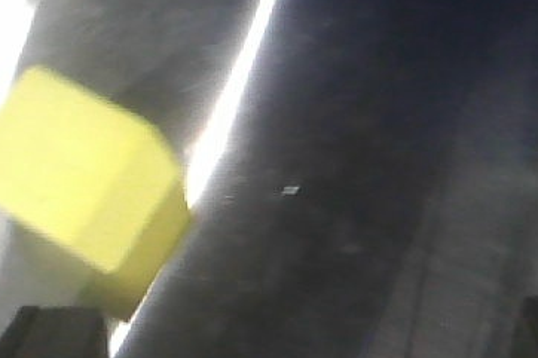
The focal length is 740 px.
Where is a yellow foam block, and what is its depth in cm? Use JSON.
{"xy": [76, 167], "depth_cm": 29.1}
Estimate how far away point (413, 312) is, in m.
0.332
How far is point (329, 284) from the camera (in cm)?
33.8
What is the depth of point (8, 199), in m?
0.287
